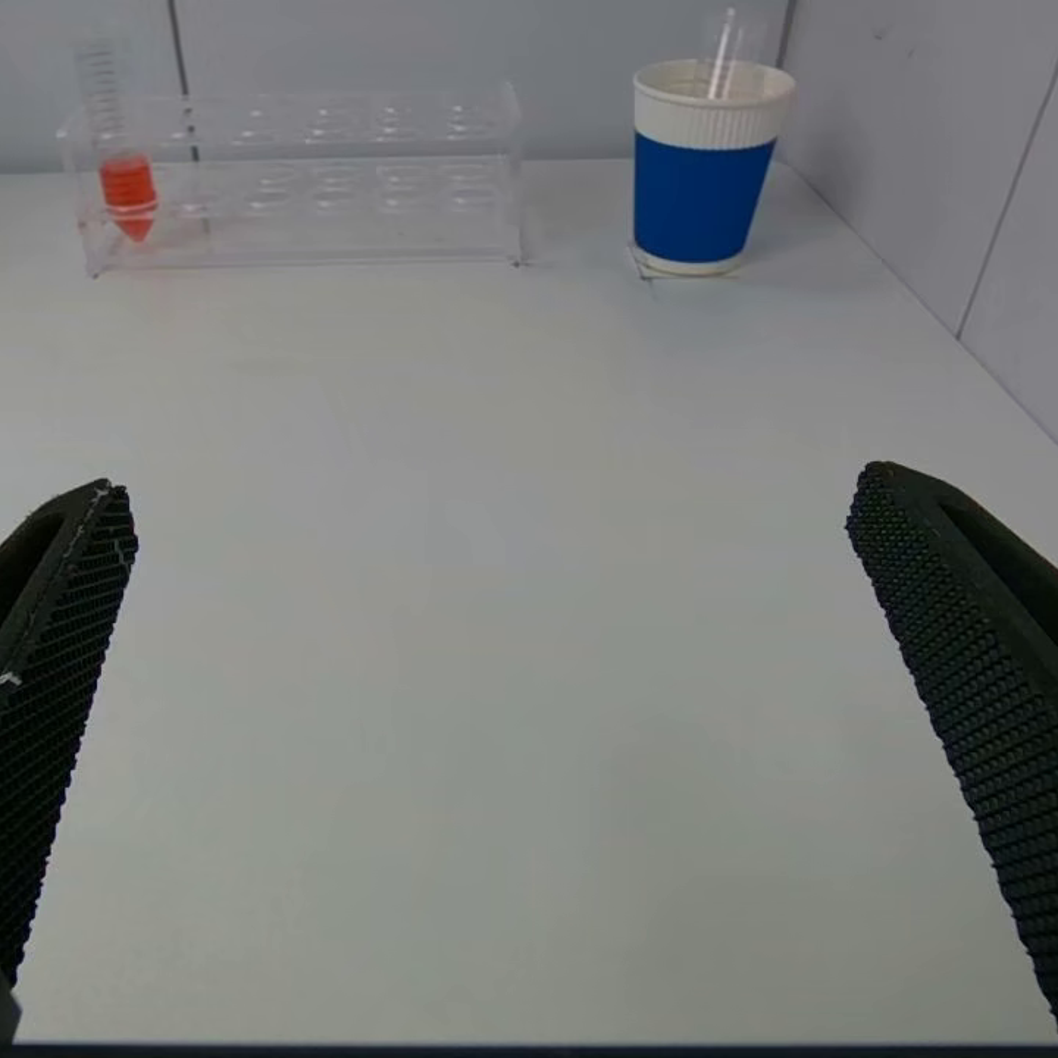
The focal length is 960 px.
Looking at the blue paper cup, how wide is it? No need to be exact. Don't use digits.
Six centimetres.

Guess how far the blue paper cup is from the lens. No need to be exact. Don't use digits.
Forty-five centimetres.

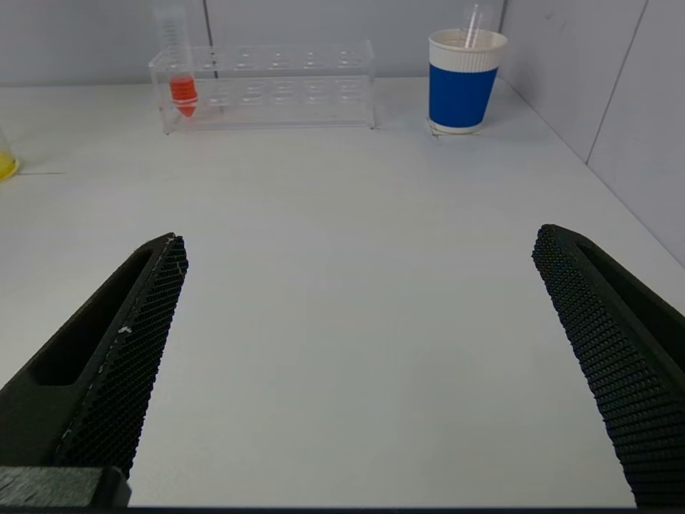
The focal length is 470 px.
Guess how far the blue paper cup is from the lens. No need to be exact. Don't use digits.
Forty-five centimetres.

